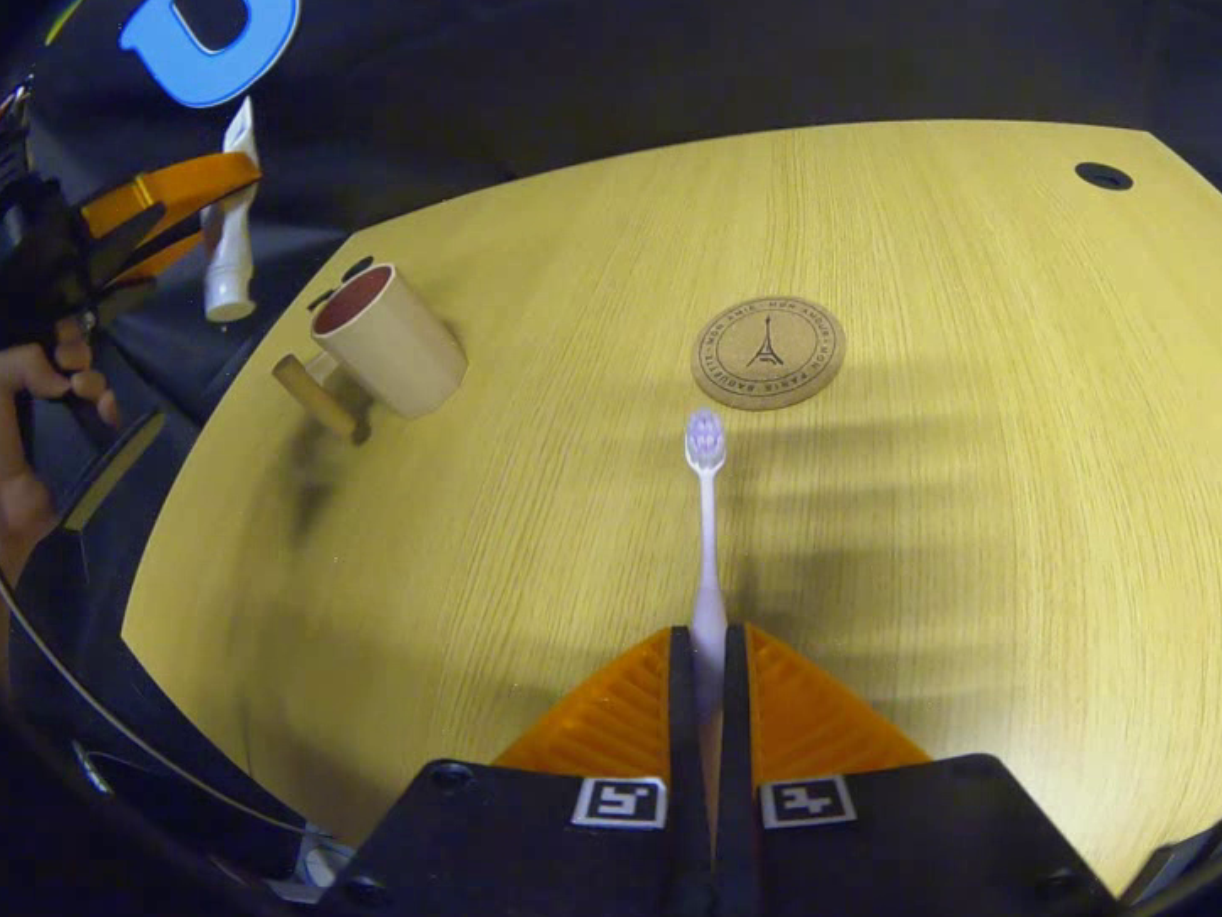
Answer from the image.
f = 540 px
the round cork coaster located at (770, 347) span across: 9 centimetres
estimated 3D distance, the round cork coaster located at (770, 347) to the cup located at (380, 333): 25 centimetres
